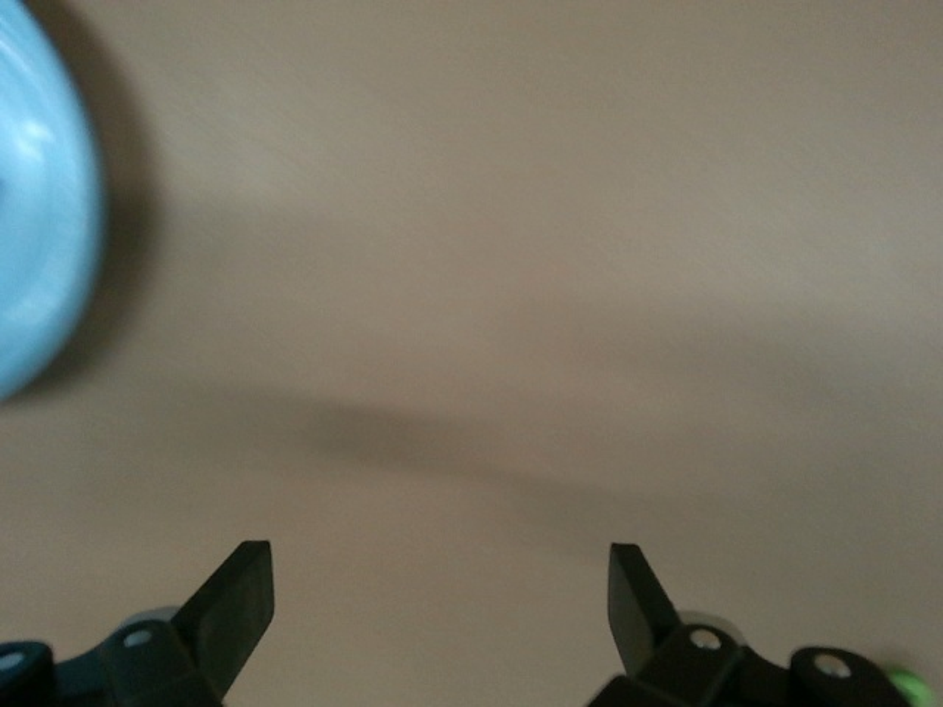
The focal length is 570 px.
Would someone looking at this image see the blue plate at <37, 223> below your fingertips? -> No.
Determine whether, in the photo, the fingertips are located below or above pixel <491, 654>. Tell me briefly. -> In the photo, the fingertips are above pixel <491, 654>.
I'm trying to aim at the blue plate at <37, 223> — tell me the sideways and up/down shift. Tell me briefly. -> Just 6.8 in left and 4.4 in up.
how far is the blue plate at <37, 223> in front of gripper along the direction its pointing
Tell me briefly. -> 3.2 in in the pointing direction.
